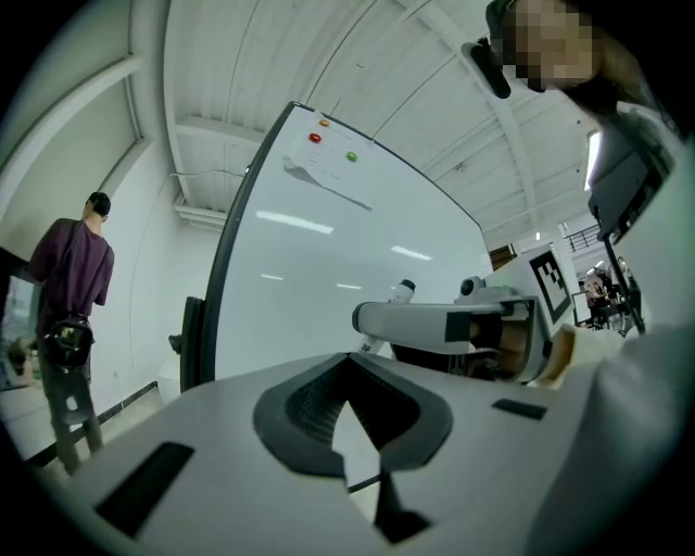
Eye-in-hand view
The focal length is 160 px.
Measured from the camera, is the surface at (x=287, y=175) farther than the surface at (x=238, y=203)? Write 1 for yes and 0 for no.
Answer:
1
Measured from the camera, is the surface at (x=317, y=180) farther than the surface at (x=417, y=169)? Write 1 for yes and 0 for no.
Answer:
0
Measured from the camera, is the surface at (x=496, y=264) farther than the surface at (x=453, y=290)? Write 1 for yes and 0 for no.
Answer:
1
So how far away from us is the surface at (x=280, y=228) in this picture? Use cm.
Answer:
About 22 cm.
